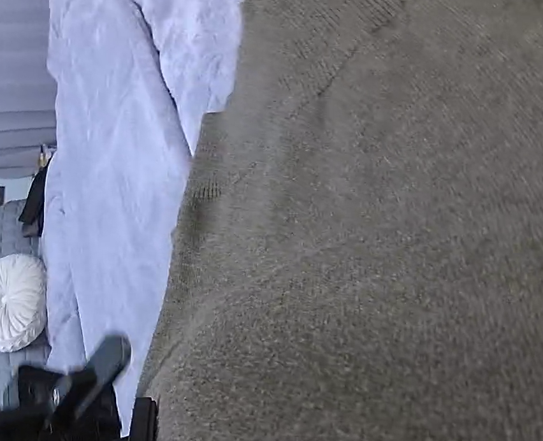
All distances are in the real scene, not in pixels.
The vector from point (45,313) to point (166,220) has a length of 105 centimetres.
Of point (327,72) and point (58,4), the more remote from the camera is point (58,4).
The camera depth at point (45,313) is 113 centimetres.
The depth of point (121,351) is 14 centimetres.
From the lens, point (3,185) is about 184 centimetres away.
